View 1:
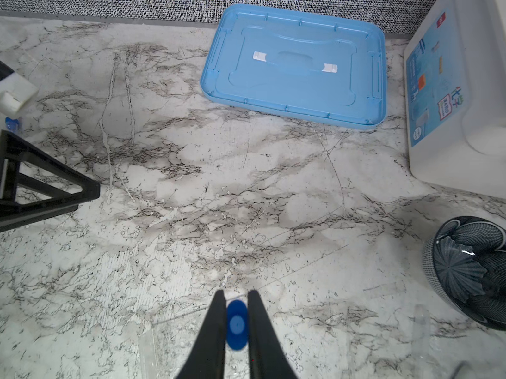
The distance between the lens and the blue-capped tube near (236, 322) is 0.08 m.
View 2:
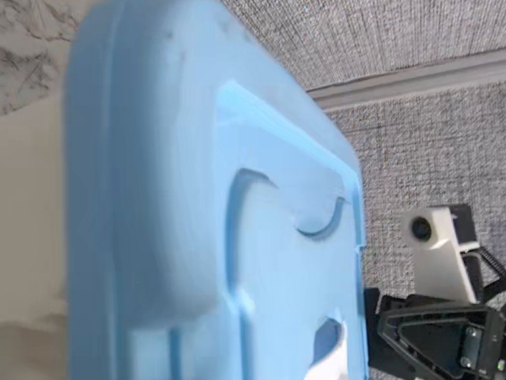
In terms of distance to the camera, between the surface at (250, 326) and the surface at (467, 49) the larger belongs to the surface at (467, 49).
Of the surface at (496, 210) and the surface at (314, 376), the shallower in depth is the surface at (314, 376).
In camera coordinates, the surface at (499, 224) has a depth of 0.85 m.
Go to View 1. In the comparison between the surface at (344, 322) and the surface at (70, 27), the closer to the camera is the surface at (344, 322).
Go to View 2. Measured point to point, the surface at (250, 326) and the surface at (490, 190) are 0.83 m apart.
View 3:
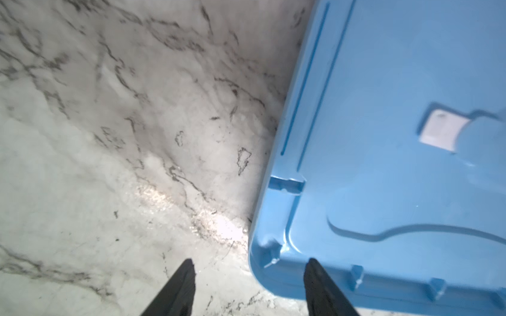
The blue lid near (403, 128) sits 0.12 m from the camera.
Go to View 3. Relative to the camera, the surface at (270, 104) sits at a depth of 0.11 m.
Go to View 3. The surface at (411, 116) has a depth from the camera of 0.12 m.
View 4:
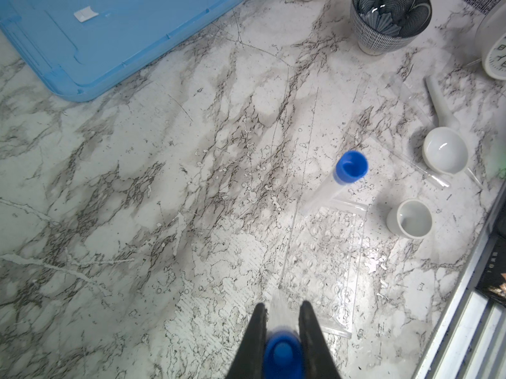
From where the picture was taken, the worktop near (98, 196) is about 0.29 m away.
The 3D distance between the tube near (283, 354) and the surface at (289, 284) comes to 0.19 m.
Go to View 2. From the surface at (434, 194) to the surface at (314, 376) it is 0.76 m.
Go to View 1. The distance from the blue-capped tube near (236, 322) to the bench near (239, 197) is 0.26 m.
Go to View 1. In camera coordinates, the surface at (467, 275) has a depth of 0.30 m.
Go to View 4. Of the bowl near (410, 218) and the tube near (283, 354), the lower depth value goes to the tube.
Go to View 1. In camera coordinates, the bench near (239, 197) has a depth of 0.33 m.
